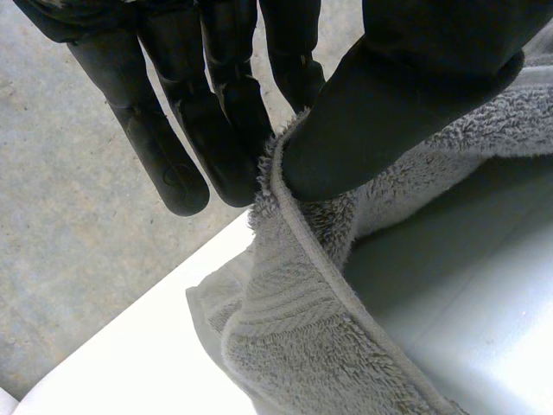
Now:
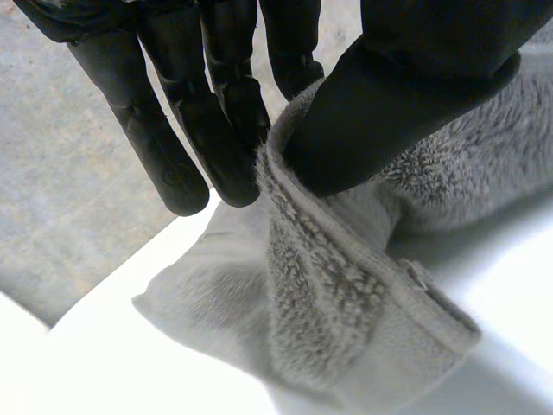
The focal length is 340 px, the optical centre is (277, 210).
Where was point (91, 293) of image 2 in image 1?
[65, 362]
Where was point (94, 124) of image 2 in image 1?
[81, 194]
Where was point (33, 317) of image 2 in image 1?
[0, 390]
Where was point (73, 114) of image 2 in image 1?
[60, 186]
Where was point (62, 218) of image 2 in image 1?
[42, 285]
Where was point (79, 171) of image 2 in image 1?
[63, 239]
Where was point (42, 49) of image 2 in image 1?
[37, 128]
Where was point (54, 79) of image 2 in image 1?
[45, 154]
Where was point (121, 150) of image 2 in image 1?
[105, 218]
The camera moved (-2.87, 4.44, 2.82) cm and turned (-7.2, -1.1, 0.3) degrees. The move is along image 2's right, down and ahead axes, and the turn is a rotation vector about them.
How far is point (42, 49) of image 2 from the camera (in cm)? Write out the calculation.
Same point in image 1: (37, 128)
Lens distortion: small
Without the rotation = (37, 128) rotated by (7.2, 1.1, -0.3) degrees = (37, 84)
Shift in y = 84 - 49 = 35 px
Pixels from centre = 84 - 210 = -126 px
Depth = (focal length * move down - pixels from centre * move ahead) / shift = (340 * 4.44 - (-126) * 2.82) / 35 = (1509.6 - (-355.32)) / 35 = 1864.92 / 35 = 53.3 cm
